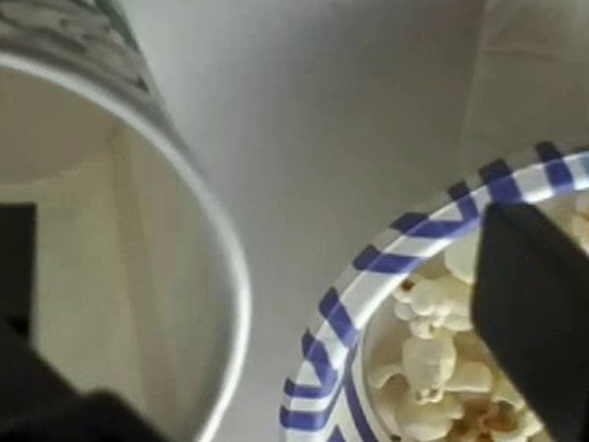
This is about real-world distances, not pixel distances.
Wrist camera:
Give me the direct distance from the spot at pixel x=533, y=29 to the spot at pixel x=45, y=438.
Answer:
18.8 centimeters.
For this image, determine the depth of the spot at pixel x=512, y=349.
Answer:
16.4 centimeters.
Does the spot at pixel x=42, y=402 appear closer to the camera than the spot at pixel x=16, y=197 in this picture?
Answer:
Yes.
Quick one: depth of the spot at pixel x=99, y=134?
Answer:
24.9 centimeters.
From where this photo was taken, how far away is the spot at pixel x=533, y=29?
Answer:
25.5 centimeters.
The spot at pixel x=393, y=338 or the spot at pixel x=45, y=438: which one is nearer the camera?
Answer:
The spot at pixel x=45, y=438.
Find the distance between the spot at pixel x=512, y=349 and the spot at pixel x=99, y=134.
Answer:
12.0 centimeters.
